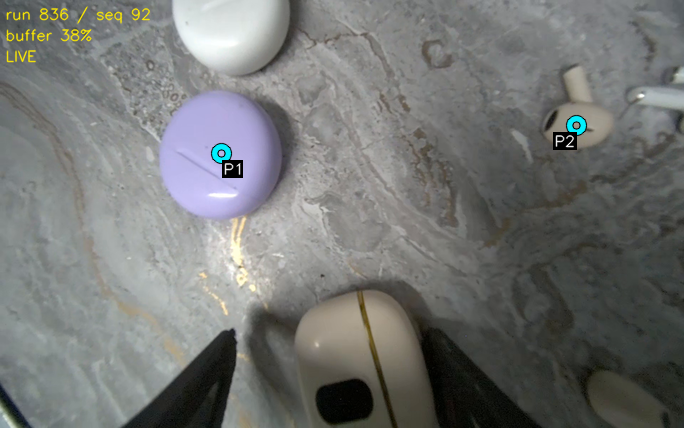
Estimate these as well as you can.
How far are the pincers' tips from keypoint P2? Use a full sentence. The gap from the gripper tips to keypoint P2 is around 120 millimetres.
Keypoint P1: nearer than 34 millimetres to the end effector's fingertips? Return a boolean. false
